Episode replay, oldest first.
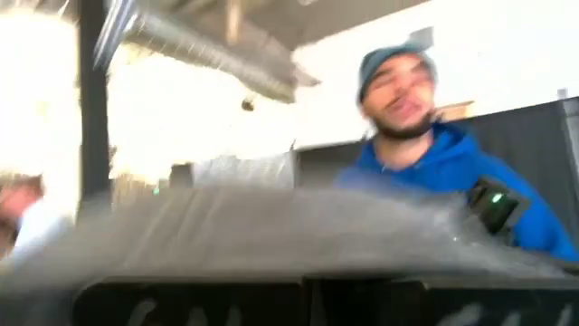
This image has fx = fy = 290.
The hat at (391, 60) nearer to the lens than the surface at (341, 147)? yes
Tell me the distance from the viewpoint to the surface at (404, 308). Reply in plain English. Roughly 0.04 m.
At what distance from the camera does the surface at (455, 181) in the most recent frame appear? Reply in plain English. 0.69 m from the camera.
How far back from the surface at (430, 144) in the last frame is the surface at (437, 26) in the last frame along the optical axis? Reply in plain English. About 2.66 m further away.
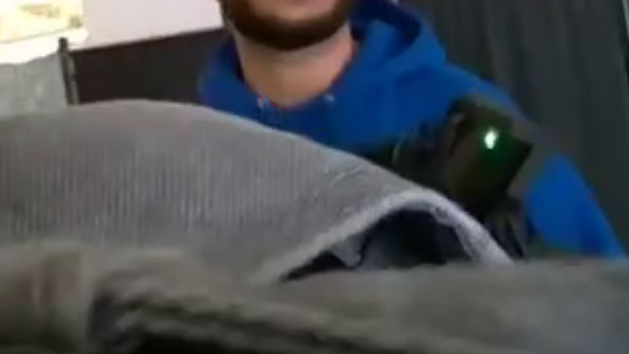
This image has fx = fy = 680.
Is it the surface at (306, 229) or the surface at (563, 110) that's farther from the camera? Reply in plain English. The surface at (563, 110) is further.
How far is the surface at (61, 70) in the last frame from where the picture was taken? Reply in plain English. Its depth is about 2.29 m.
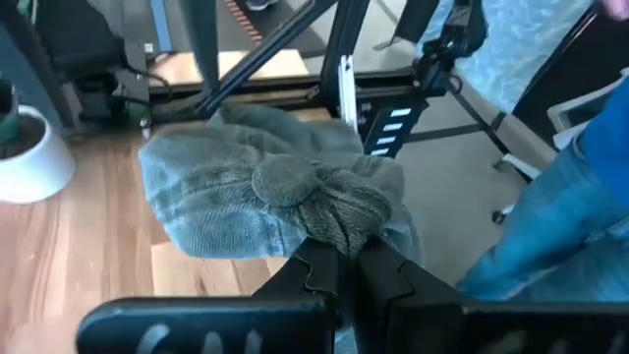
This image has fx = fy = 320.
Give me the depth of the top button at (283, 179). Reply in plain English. 0.11 m from the camera.
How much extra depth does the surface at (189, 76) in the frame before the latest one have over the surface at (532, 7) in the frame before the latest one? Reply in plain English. Close to 0.42 m.
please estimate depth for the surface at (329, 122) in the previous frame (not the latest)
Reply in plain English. The camera is 0.78 m from the surface at (329, 122) in the previous frame (not the latest).
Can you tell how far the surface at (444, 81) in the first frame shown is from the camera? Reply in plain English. 3.31 m from the camera.
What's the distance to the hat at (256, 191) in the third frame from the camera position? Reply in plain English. 0.11 m from the camera.
